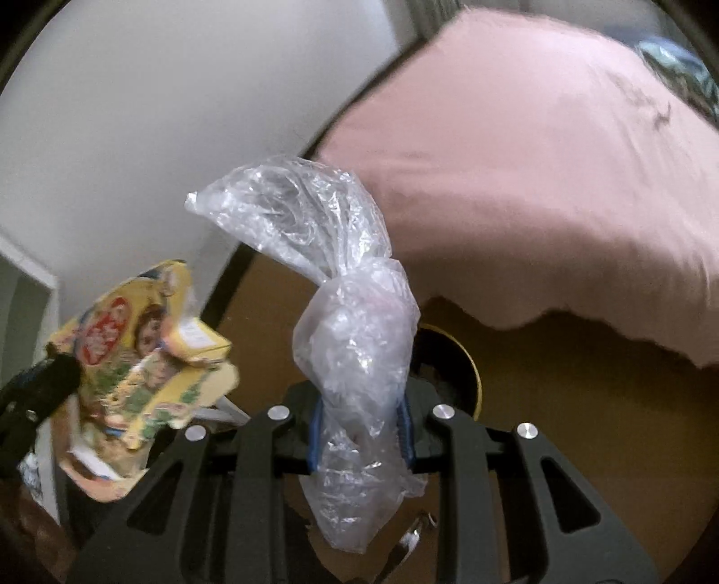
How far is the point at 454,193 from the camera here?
12.77 inches

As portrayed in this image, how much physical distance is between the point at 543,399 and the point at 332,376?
647 mm

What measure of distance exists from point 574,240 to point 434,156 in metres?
0.238

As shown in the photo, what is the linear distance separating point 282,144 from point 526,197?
0.981 meters

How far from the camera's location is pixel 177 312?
14.8 centimetres

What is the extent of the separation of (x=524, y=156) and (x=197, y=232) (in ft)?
2.954

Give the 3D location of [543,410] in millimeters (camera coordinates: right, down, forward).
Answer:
(426, 269, 495)

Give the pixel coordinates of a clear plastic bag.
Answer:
[346, 342]

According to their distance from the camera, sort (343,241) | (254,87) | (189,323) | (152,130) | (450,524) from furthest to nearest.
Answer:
(254,87)
(152,130)
(189,323)
(343,241)
(450,524)

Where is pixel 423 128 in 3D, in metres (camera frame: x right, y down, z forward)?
(0.110, -0.292, 0.410)

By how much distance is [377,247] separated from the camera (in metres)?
0.118

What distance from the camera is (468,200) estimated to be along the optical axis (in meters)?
0.312

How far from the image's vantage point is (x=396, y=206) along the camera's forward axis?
35.8cm

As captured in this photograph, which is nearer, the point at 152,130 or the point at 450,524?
the point at 450,524

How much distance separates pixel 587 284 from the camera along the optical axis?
0.888ft

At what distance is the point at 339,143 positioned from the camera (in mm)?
455

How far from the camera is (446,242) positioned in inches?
12.68

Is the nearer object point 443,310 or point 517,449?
point 517,449
